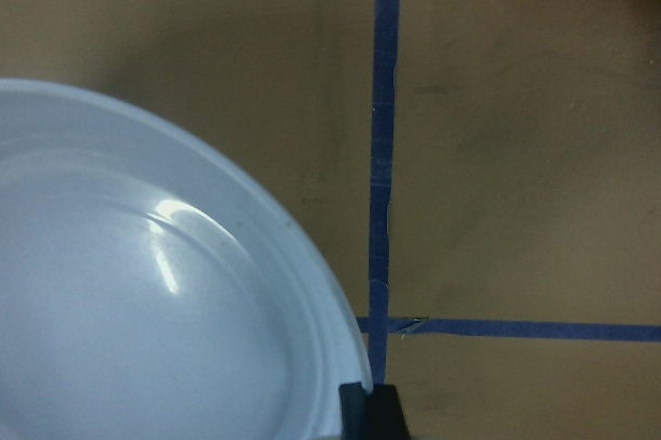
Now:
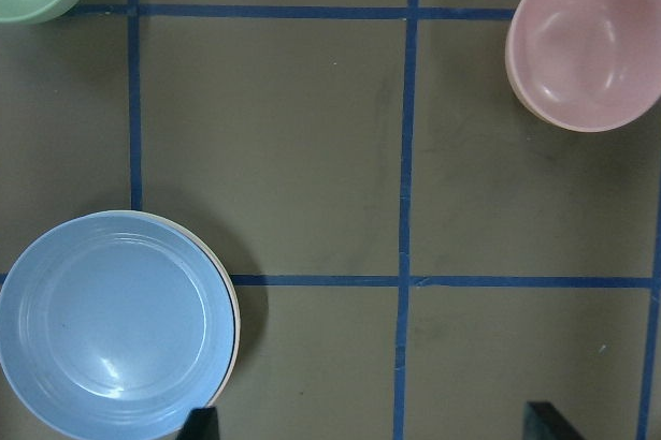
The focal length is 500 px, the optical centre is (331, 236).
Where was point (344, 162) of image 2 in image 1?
[258, 113]
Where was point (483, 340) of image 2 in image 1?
[511, 413]
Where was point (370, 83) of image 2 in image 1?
out of view
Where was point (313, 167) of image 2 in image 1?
[198, 124]
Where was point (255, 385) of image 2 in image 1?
out of view
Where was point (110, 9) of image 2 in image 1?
out of view
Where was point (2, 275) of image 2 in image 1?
out of view
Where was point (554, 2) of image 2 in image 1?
out of view
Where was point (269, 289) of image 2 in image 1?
hidden
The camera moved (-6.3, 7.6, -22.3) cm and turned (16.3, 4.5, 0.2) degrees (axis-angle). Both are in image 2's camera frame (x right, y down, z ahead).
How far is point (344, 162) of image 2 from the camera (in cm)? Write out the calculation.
Match in image 1: (258, 113)
Lens distortion: small
Without the rotation = (258, 113) rotated by (-16.3, -4.5, -0.2) degrees = (220, 257)
Shift in x = 220 - 344 = -124 px
Pixels from centre = 220 - 331 = -111 px
Depth = (focal length * move right - pixels from centre * move ahead) / shift = (500 * (-6.3) - (-111) * (-22.3)) / (-124) = (-3150 - 2475.3) / (-124) = -5625.3 / (-124) = 45.4 cm
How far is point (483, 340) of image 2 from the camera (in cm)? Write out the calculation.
Match in image 1: (511, 413)
Lens distortion: small
Without the rotation = (511, 413) rotated by (-16.3, -4.5, -0.2) degrees = (493, 588)
Shift in y = 588 - 340 = 248 px
Pixels from centre = 588 - 236 = 352 px
Depth = (focal length * move down - pixels from centre * move ahead) / shift = (500 * 7.6 - 352 * (-22.3)) / 248 = (3800 - (-7849.6)) / 248 = 11649.6 / 248 = 47.0 cm
